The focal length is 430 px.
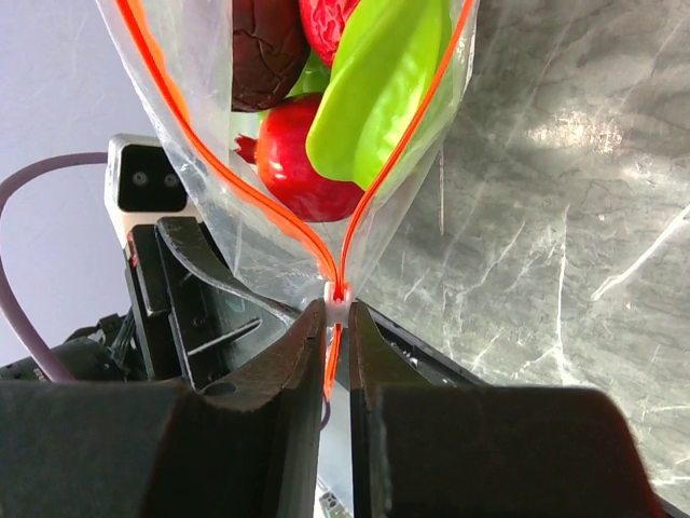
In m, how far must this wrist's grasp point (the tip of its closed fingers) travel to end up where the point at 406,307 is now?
0.199

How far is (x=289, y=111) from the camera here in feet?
0.692

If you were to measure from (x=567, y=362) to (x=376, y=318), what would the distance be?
18.0 cm

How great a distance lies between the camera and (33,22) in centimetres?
50.8

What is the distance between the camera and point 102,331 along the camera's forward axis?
305 millimetres

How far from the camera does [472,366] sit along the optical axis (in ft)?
0.999

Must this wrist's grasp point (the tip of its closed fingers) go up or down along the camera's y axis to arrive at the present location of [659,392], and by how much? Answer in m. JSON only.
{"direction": "down", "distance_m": 0.046}

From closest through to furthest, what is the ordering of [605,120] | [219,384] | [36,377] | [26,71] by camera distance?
[219,384] → [605,120] → [36,377] → [26,71]

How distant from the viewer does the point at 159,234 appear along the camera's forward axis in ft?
0.763

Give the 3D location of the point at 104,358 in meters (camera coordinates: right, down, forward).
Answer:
(-0.157, 0.064, 0.265)

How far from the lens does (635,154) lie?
0.545ft

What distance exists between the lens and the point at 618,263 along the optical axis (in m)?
0.189

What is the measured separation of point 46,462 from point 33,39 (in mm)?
668

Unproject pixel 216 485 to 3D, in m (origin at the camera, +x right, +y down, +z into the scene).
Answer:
(-0.015, 0.024, 0.045)

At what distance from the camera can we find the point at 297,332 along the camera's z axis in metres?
0.109

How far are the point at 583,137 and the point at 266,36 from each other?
143 mm

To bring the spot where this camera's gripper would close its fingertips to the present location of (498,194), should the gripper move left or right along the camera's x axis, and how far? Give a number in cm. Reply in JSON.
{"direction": "right", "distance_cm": 8.3}

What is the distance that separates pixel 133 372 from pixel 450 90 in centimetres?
25.3

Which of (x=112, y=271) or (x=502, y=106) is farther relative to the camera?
(x=112, y=271)

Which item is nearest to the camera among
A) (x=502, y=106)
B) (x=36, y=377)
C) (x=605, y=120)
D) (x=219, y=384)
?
(x=219, y=384)

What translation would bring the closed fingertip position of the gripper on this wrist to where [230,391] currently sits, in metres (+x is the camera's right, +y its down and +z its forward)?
(-0.015, 0.004, -0.078)

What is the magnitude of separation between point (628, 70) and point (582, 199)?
0.055m

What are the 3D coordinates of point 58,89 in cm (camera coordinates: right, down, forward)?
(-38.2, -21.8, 54.3)

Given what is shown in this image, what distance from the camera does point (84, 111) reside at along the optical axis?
567mm

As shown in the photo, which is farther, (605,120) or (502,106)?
(502,106)

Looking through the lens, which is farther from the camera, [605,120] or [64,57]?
[64,57]

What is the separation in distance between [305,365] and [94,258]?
673 mm
